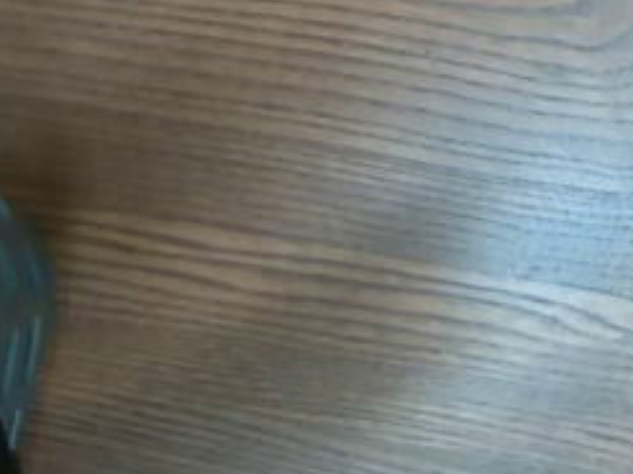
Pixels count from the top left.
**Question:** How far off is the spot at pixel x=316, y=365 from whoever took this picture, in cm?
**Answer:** Estimated at 33.9 centimeters.

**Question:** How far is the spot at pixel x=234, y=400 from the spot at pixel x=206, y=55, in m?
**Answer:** Just about 0.138 meters.

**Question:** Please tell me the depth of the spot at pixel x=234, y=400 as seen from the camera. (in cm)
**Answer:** About 34.3 centimeters.

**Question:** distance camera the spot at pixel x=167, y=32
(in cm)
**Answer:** 34.0 centimeters from the camera.

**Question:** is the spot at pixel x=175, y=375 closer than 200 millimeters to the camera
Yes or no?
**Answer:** No.

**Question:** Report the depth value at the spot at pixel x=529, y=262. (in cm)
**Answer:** It's 33.0 centimeters away.

